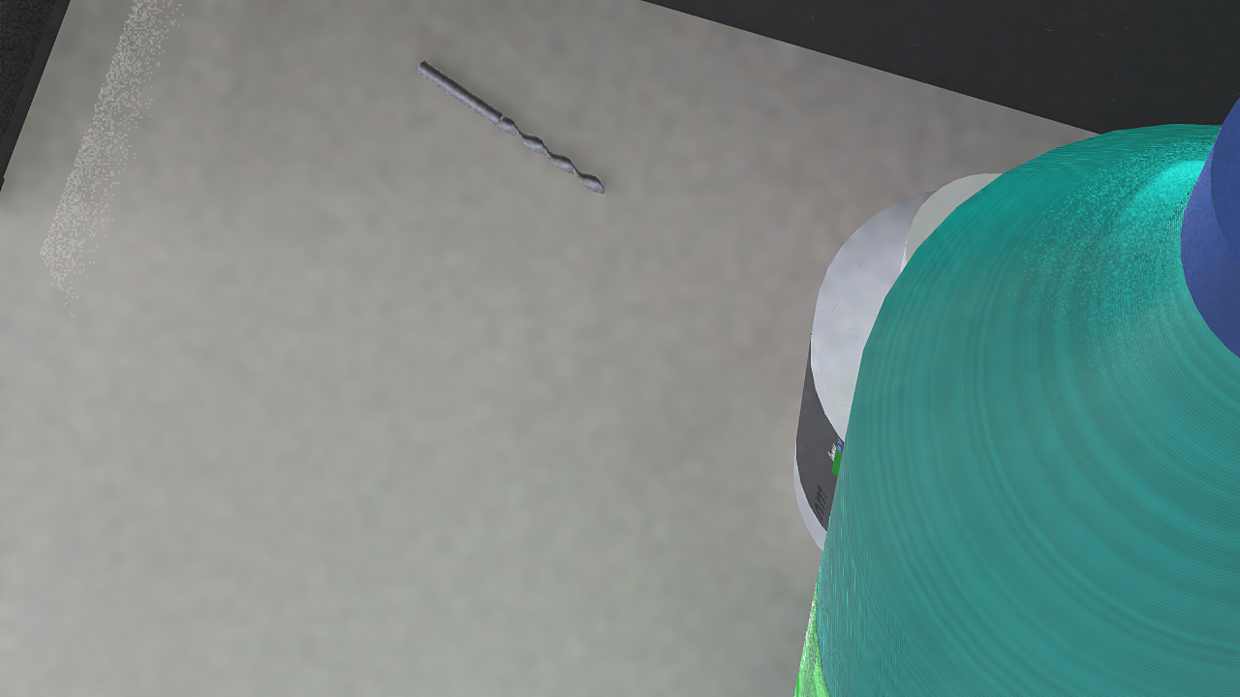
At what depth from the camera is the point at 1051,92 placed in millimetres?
589

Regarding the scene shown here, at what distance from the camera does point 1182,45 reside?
21.74 inches

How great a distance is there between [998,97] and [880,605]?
288 mm

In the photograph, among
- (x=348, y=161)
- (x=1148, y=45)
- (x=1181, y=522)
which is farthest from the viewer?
(x=348, y=161)

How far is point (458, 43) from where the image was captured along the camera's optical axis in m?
0.609

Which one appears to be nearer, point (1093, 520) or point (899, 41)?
point (1093, 520)

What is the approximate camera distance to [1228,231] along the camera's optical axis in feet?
0.833

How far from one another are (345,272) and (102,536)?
0.077 metres

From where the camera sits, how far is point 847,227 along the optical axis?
0.592 meters

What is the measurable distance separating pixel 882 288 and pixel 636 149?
13.2 cm

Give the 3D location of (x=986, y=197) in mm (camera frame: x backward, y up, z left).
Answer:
(-335, 19, -45)

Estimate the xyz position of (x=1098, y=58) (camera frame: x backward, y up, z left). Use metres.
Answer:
(-0.568, 0.061, -0.100)

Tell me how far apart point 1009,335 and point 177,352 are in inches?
12.37

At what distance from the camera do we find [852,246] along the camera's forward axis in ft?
1.627

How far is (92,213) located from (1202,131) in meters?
0.329

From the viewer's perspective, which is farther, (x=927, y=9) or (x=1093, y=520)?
(x=927, y=9)

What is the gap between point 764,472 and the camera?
0.573 metres

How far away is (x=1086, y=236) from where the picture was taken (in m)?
0.297

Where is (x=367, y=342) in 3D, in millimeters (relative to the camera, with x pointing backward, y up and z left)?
(-584, 1, 54)

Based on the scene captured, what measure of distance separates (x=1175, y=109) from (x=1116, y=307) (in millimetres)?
304

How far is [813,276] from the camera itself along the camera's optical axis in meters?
0.588

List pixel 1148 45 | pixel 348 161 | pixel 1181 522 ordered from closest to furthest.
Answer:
pixel 1181 522, pixel 1148 45, pixel 348 161

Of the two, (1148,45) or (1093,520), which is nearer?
(1093,520)
